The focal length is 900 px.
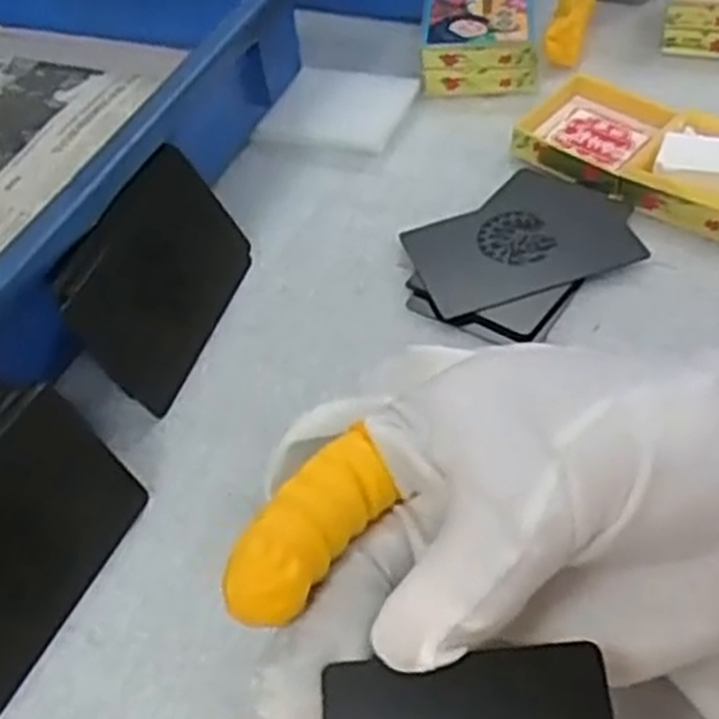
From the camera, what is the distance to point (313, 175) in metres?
0.40

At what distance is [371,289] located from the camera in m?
0.35

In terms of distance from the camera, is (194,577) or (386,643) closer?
(386,643)

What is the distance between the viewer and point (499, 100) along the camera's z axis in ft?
1.39

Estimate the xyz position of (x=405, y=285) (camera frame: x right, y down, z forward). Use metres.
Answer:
(0.018, -0.029, 0.347)

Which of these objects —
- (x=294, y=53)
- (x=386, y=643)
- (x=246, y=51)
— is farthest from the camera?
(x=294, y=53)

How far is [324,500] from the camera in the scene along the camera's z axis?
19.4 centimetres

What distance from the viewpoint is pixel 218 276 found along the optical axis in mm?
347

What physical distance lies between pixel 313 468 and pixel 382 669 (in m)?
0.04

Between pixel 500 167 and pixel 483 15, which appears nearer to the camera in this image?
pixel 500 167

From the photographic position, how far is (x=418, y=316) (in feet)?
1.10

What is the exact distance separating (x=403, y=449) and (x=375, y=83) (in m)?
0.28

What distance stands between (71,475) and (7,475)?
0.068ft

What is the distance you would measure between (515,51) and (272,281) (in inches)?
6.47

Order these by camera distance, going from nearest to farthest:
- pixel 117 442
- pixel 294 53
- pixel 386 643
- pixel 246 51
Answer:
pixel 386 643, pixel 117 442, pixel 246 51, pixel 294 53

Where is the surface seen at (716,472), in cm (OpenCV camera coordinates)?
(7.3, 2.3, 18.4)

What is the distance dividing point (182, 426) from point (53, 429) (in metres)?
0.05

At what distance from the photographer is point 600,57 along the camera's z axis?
1.439 ft

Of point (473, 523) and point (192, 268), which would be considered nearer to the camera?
point (473, 523)

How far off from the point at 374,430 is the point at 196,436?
125 millimetres

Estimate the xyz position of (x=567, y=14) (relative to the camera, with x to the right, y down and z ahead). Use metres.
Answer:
(0.104, -0.173, 0.436)

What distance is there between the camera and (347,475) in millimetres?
200

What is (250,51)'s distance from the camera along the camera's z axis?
0.39 metres
